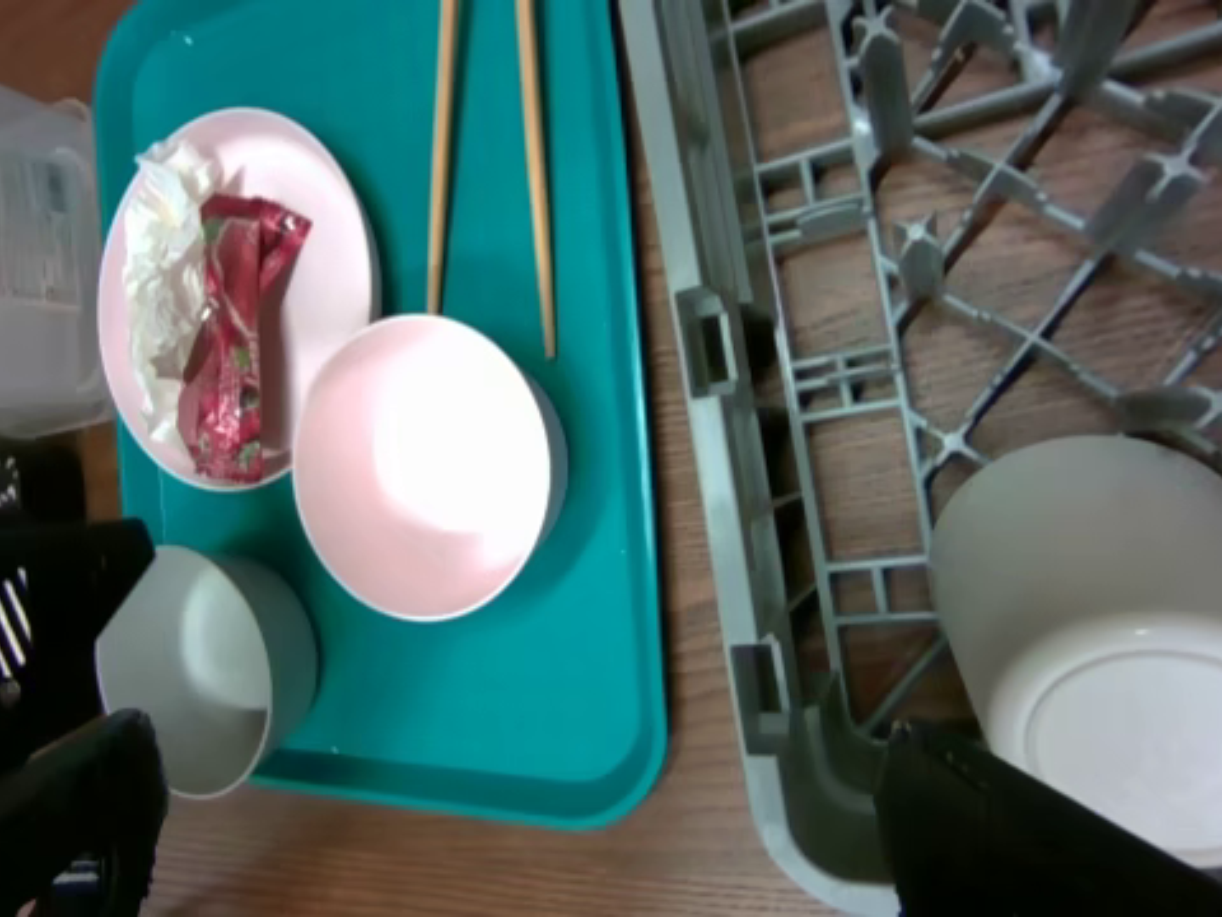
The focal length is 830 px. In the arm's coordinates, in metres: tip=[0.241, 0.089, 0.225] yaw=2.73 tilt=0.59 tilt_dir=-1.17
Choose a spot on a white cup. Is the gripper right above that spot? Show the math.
White cup: at (1134, 666)
Going straight down, the gripper lands at: (749, 568)
Gap right in the picture: about 0.078 m
Gap up in the picture: about -0.006 m
Picture right, in the arm's axes = (cos(yaw), sin(yaw)) = (cos(2.73), sin(2.73)) = (-0.916, 0.400)
Picture up, in the arm's axes = (-sin(yaw), cos(yaw)) = (-0.400, -0.916)
Move = gap right * picture right + gap up * picture up = 0.078 * (-0.916, 0.400) + (-0.006) * (-0.400, -0.916) = (-0.069, 0.037) m
Target = tip + move = (0.241, 0.089) + (-0.069, 0.037) = (0.172, 0.126) m
Distance to move = sqrt((-0.069)^2 + 0.037^2) = 0.078 m
Lined up (within 0.02 m)? 0.078 >= 0.02, so no
